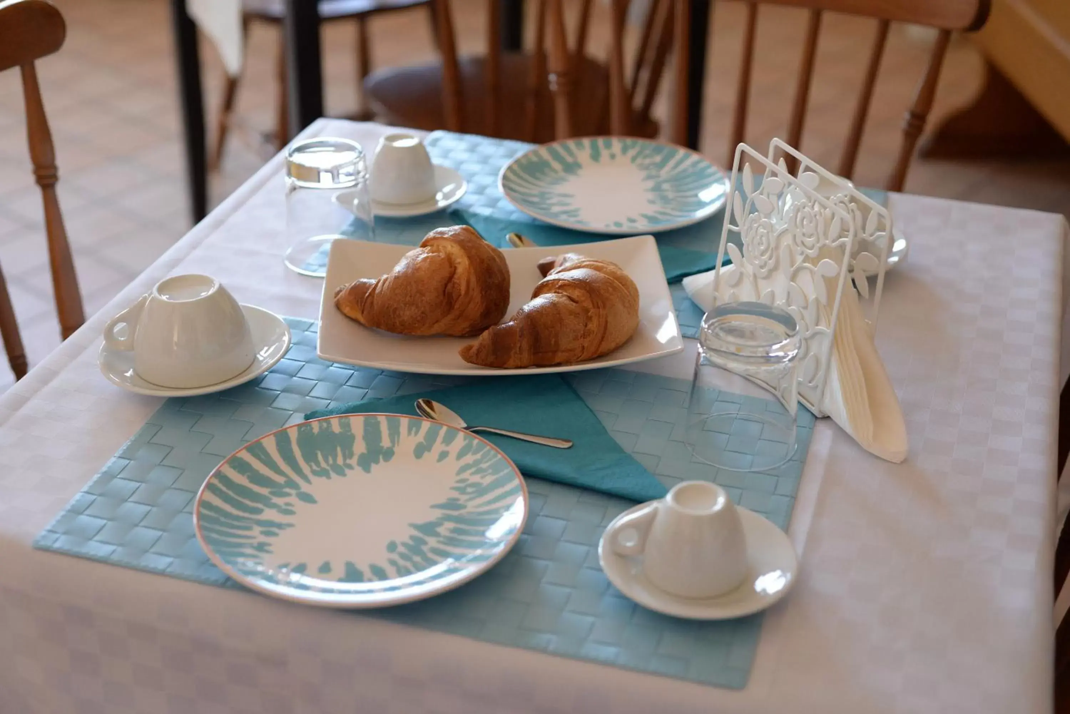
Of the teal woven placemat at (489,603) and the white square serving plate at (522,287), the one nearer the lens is the teal woven placemat.
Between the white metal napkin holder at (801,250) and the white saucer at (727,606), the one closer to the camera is the white saucer.
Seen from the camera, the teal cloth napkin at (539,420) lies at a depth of forty-four inches.
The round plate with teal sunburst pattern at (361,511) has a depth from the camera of forty-one inches.
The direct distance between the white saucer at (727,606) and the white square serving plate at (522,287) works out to fifteen inches.
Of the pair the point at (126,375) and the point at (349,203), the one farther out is the point at (349,203).
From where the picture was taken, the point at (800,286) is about forty-six inches away.
